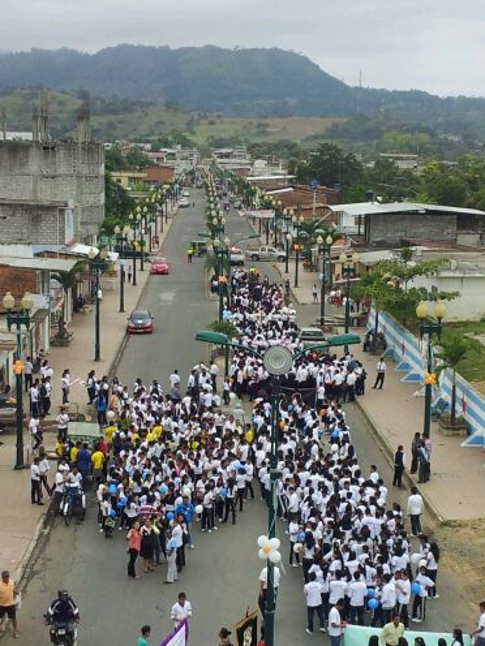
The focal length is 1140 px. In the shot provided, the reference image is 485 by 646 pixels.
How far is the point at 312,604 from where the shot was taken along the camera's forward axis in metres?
18.4

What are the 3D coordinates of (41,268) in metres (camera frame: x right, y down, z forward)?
(-7.42, -1.99, 42.24)

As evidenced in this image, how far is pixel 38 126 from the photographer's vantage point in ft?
232

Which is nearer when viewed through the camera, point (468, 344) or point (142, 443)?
point (142, 443)

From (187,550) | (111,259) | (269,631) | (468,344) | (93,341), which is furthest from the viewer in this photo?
(111,259)

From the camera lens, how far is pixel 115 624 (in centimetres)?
1888

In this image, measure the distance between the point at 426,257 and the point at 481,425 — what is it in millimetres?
26711

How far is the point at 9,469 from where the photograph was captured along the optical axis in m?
28.4

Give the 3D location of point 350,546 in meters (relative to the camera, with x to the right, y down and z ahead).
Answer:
(1.80, 3.74, 18.91)

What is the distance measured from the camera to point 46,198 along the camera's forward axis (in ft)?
208

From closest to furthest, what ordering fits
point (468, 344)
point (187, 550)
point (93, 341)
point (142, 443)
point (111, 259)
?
point (187, 550)
point (142, 443)
point (468, 344)
point (93, 341)
point (111, 259)

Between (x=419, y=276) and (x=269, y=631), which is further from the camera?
(x=419, y=276)

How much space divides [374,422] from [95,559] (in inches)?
529

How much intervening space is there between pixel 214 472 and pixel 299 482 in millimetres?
2289

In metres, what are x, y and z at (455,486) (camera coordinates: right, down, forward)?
(5.08, 3.90, 26.92)

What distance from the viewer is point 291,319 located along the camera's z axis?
151ft

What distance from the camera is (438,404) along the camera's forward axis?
110 feet

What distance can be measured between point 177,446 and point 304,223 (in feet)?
171

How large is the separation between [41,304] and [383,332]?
13.5m

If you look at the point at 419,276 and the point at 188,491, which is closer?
the point at 188,491

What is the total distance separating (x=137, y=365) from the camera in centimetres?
4316

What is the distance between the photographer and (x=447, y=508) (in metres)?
25.2

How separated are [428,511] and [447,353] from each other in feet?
27.7
